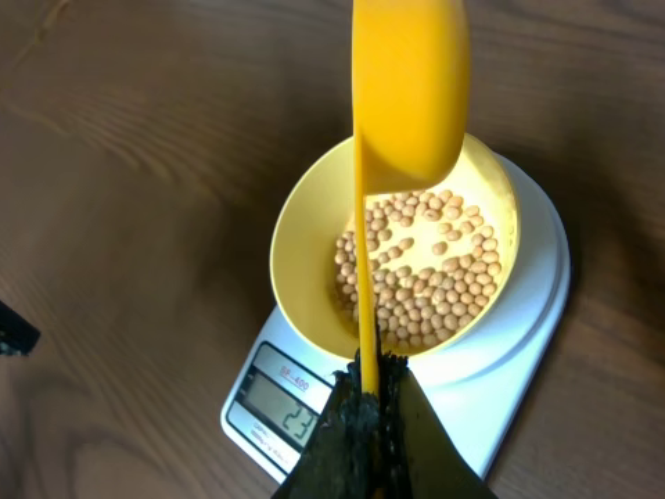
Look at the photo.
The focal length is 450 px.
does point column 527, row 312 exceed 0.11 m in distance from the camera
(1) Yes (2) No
(1)
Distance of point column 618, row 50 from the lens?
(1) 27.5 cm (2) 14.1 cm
(1)
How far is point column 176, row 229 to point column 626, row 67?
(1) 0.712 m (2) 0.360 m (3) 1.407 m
(2)
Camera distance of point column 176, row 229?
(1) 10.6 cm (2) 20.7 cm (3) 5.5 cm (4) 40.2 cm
(4)
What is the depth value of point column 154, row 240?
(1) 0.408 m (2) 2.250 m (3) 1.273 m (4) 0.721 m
(1)
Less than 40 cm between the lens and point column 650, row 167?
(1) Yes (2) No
(1)
